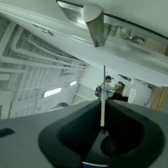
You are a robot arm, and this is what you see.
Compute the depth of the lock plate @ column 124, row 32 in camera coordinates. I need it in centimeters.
18.6

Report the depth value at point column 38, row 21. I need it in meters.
0.378

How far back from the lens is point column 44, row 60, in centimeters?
214.8

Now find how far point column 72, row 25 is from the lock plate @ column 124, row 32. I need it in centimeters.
19.8

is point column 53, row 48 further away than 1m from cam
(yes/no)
yes

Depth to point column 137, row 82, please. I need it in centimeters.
209.7

